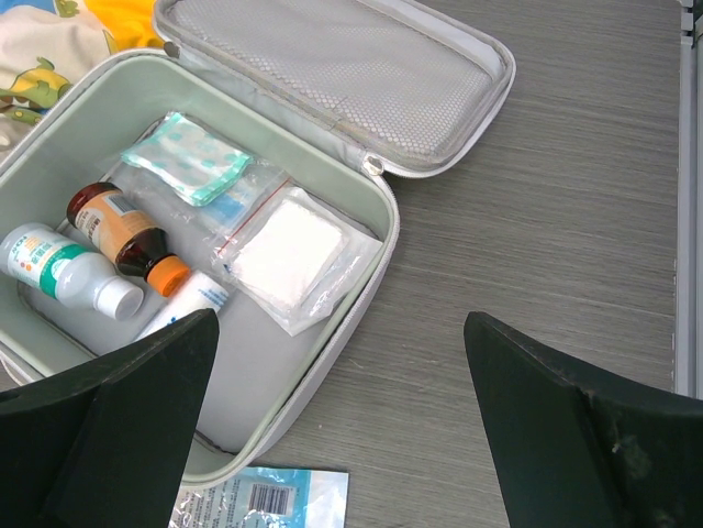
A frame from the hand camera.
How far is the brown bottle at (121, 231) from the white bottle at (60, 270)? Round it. 5 centimeters
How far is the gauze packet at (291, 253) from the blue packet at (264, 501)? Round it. 18 centimeters
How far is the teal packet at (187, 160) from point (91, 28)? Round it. 14 centimeters
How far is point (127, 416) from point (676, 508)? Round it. 10 centimeters
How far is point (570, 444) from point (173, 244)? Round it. 33 centimeters
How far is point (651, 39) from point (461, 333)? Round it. 35 centimeters
